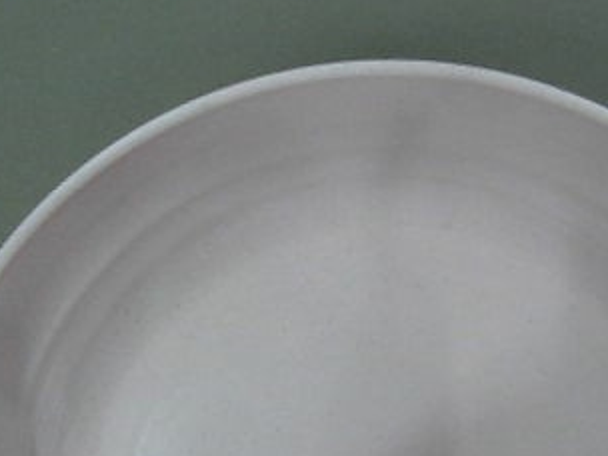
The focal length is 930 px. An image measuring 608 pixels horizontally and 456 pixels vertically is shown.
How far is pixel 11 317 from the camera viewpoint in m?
0.199

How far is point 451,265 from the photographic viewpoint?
20.4cm

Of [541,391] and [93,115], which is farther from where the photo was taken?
[93,115]

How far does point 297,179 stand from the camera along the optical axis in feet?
0.666

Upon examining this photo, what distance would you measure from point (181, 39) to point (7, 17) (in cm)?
4.2

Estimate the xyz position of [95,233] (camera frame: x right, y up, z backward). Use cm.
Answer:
(-4.4, -0.1, -20.0)

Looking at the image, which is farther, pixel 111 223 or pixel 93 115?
pixel 93 115

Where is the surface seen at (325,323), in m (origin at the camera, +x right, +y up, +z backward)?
(0.005, -0.021, -0.207)

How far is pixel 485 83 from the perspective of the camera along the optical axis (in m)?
0.182

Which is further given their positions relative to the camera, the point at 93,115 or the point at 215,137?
the point at 93,115

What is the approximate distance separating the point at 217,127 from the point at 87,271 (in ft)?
0.141

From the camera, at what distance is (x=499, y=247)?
202mm

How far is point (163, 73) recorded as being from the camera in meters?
0.220

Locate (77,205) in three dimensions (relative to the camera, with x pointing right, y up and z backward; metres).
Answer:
(-0.047, 0.005, -0.195)

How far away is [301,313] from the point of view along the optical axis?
20.8 centimetres

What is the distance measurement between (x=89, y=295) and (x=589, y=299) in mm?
109

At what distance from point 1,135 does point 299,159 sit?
7.4cm

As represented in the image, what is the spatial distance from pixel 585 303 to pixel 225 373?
0.267ft

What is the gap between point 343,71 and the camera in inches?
7.32

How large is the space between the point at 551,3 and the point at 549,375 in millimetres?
83

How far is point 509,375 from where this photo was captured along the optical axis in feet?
0.661
